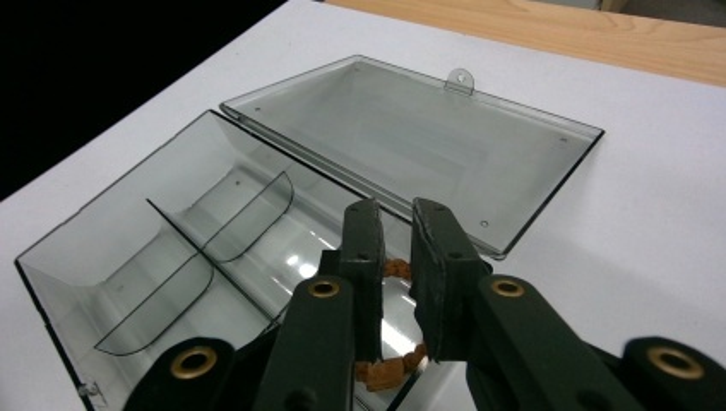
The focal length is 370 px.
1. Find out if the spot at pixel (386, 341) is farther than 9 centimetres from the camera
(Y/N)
Y
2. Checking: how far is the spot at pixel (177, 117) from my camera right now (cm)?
About 30.0 centimetres.
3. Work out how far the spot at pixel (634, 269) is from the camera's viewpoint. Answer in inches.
I'd estimate 6.2 inches.
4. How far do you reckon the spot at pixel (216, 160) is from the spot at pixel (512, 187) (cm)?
The distance is about 17.5 centimetres.
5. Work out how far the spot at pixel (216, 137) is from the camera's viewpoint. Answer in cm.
The spot at pixel (216, 137) sits about 22.6 centimetres away.
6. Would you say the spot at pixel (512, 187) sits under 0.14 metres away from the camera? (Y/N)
N
